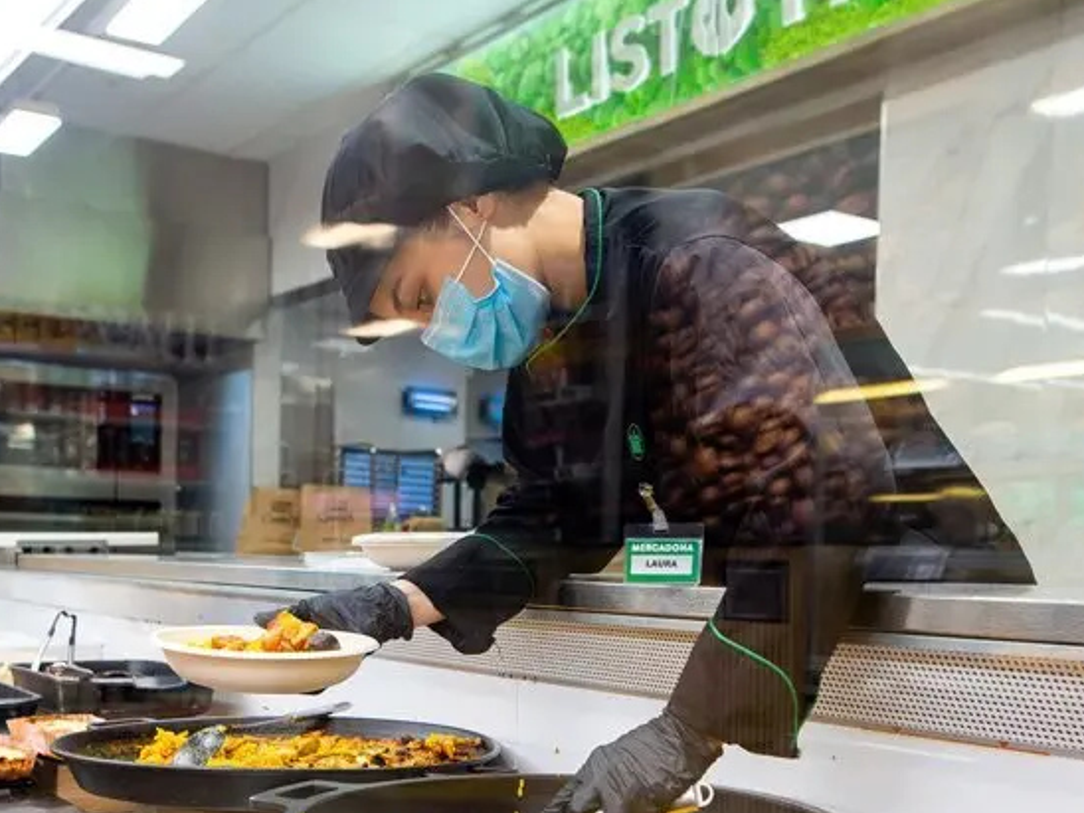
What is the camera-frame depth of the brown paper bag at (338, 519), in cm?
459.6
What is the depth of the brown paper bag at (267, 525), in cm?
530.9
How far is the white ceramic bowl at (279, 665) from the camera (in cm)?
162.3
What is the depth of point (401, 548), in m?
2.074
